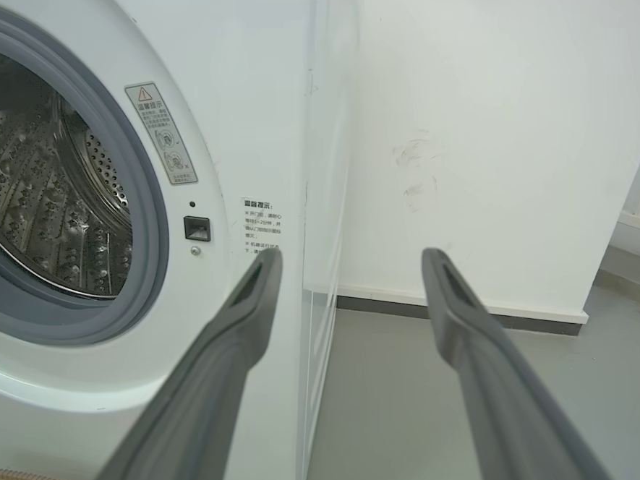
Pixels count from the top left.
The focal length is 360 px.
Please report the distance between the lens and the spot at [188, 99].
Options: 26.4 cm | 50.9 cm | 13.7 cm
26.4 cm
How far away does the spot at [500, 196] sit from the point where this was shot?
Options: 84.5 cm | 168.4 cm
84.5 cm
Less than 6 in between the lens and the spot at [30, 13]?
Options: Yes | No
No
